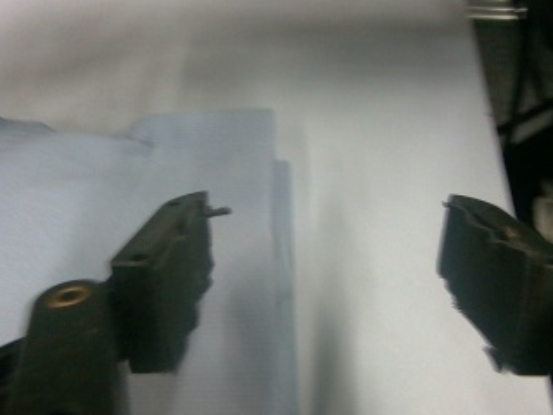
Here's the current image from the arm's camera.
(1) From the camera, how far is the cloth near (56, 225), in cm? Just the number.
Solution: 18.0
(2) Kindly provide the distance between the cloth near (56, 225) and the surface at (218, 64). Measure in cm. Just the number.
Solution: 12.5
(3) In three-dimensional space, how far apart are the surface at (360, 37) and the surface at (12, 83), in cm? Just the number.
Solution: 21.3
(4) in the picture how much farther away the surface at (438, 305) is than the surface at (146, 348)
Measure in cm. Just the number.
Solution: 9.0
